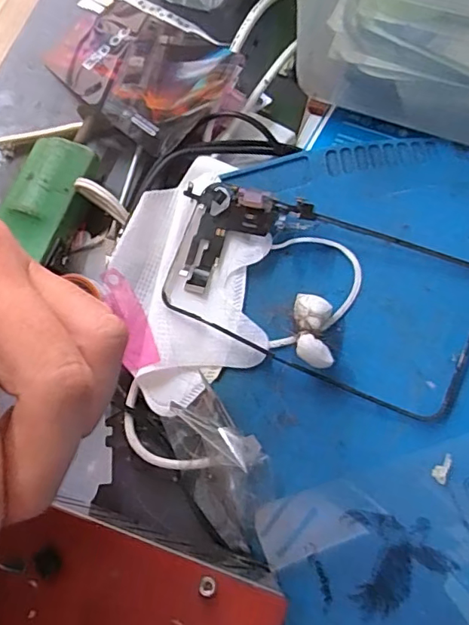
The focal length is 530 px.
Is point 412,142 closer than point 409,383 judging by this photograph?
No

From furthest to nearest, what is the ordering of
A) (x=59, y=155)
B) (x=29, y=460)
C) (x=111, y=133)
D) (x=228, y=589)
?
1. (x=111, y=133)
2. (x=59, y=155)
3. (x=228, y=589)
4. (x=29, y=460)

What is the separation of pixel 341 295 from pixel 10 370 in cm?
16.7

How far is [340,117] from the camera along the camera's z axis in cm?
28.8

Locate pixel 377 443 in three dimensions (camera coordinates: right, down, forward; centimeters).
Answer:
(6.5, 5.9, 24.0)

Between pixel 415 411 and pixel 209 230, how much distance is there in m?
0.135

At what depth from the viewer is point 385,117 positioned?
10.90 inches

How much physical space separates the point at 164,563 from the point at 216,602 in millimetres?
24

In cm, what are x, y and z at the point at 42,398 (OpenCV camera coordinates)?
(-5.1, 2.3, 13.8)

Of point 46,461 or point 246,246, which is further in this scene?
point 246,246

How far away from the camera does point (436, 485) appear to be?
0.224m

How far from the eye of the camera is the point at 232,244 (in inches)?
10.93

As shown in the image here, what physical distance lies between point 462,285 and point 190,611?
0.177 meters

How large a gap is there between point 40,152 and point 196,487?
212 mm

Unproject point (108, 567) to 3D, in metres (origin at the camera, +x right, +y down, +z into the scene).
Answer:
(-0.047, 0.095, 0.194)

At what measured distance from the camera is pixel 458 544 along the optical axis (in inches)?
8.54

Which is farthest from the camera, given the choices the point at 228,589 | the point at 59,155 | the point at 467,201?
the point at 59,155

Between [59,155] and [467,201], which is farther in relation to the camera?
[59,155]

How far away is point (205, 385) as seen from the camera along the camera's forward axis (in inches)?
10.74

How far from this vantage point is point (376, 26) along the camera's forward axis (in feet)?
0.882

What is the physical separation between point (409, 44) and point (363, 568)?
0.816ft

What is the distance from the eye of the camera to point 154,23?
37.1 centimetres

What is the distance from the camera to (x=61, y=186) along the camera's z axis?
0.304 m
